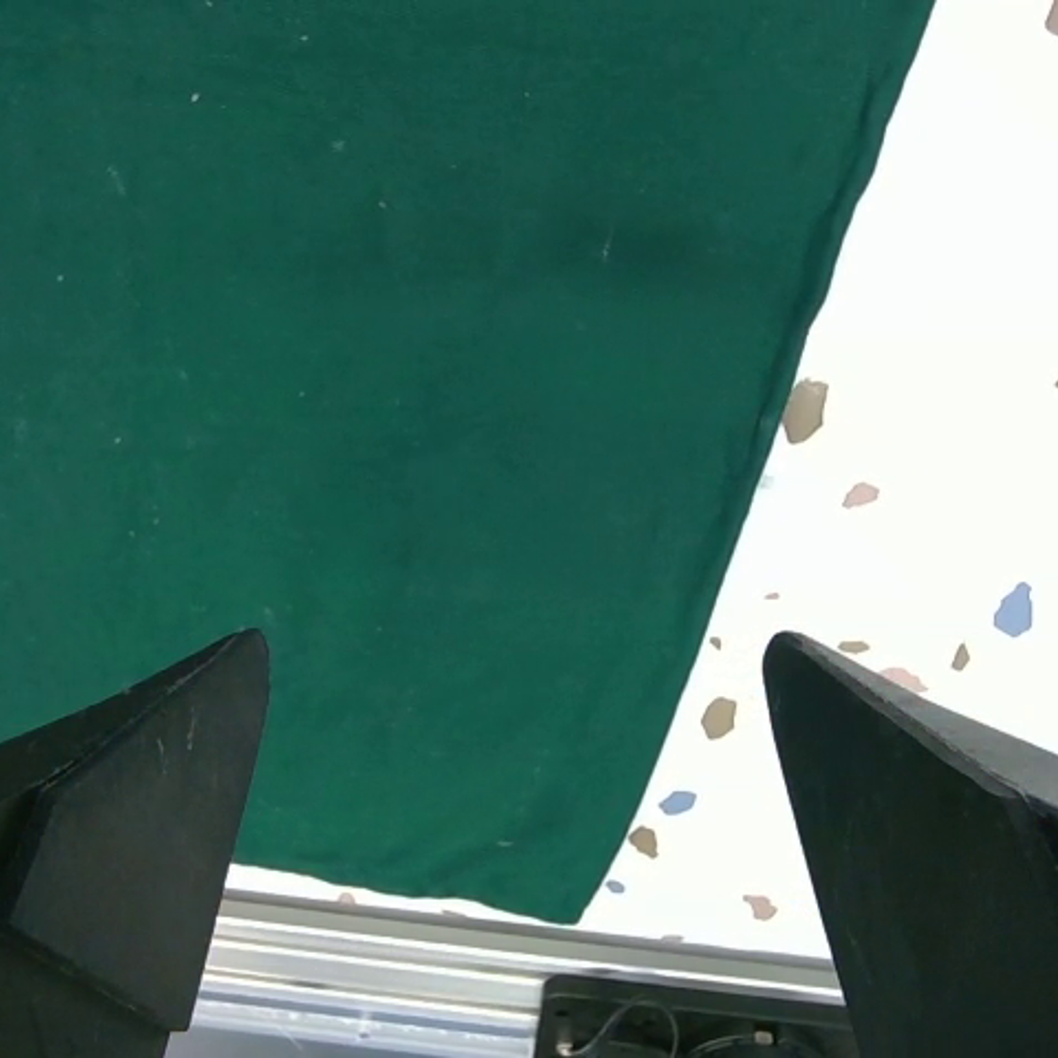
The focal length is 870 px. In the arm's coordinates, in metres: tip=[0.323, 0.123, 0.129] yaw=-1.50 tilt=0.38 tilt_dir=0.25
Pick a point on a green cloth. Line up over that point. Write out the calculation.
Green cloth: at (360, 329)
Spot straight below the gripper: (548, 414)
Error right in the image ≈ -0.051 m
Error up in the image ≈ 0.025 m
Image right, in the arm's axes = (cos(yaw), sin(yaw)) = (cos(-1.50), sin(-1.50)) = (0.071, -0.997)
Image up, in the arm's axes = (-sin(yaw), cos(yaw)) = (0.997, 0.071)
Move = error right × image right + error up × image up = -0.051 × (0.071, -0.997) + 0.025 × (0.997, 0.071) = (0.021, 0.053) m
Goal = tip + move = (0.323, 0.123) + (0.021, 0.053) = (0.344, 0.176) m
Length of the move = √(0.021² + 0.053²) = 0.057 m
Lined up before moving (within 0.02 m)? 0.057 ≥ 0.02, so no
